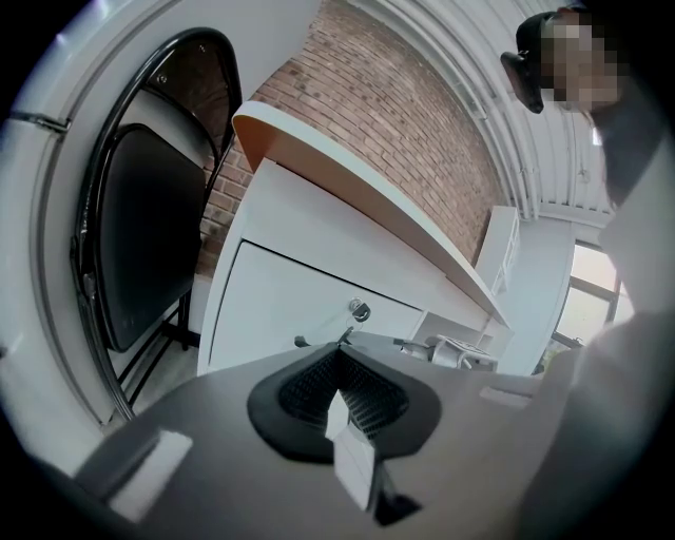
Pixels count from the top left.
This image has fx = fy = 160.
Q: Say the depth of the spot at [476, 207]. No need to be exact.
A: 138 cm.
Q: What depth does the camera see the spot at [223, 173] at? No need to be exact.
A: 52 cm.
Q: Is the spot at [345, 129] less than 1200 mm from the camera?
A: Yes.
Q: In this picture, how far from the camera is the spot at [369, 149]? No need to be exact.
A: 75 cm.
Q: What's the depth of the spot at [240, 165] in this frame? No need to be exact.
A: 54 cm.
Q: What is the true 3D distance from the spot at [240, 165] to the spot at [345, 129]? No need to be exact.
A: 54 cm.
